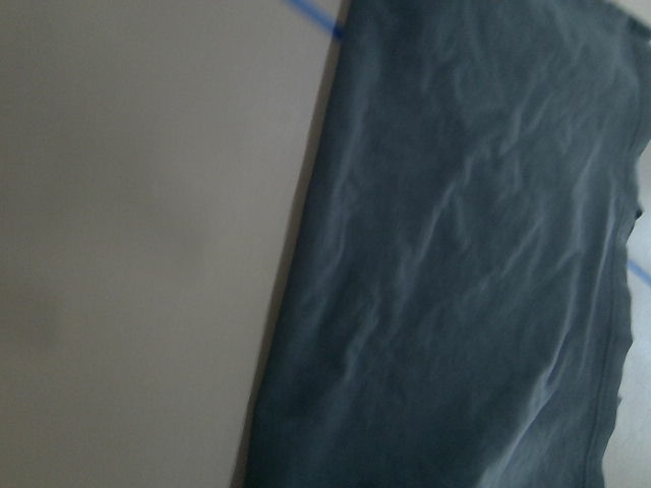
Q: Do you think pixel [303, 242] or pixel [19, 101] is closer to the camera?
A: pixel [19, 101]
Q: So how far away from us is pixel [529, 53] in this picture?
A: 0.409 m
Q: Tell me the distance from the viewpoint to pixel [85, 84].
A: 0.230 m
Q: camera to pixel [206, 337] distance pls
A: 0.257 m
Q: Say the depth of pixel [543, 319].
A: 0.413 m
Q: Pixel [126, 52] is how far from the camera?
A: 0.241 m
Q: Between pixel [543, 319] and pixel [126, 52], what's the distance?
A: 0.376 m
Q: What's the spatial distance between pixel [206, 337] and pixel [85, 84]?
A: 0.141 m
